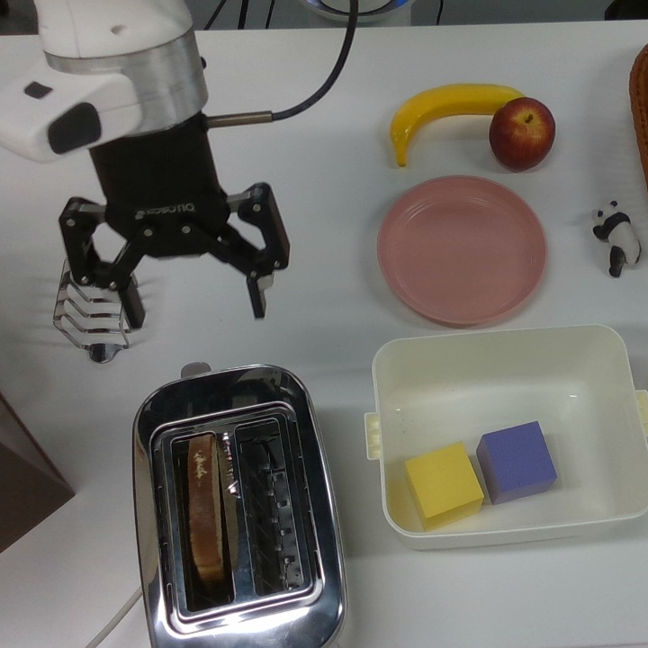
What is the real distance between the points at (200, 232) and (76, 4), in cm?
16.2
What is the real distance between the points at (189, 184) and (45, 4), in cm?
12.8
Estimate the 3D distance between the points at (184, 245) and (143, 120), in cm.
11.0
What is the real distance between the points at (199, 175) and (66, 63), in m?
0.101
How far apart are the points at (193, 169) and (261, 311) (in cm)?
13.3
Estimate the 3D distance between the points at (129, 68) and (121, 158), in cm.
6.1
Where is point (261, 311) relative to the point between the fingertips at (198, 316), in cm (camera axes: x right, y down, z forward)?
4.9, -0.3, -0.5
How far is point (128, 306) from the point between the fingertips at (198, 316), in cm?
5.1
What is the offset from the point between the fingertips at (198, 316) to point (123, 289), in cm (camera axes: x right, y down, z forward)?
-4.6, -1.9, -3.0
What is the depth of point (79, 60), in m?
0.448
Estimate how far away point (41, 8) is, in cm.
44.3
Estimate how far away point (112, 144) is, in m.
0.490
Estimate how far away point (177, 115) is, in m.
0.482
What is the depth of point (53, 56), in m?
0.454
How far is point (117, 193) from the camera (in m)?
0.510
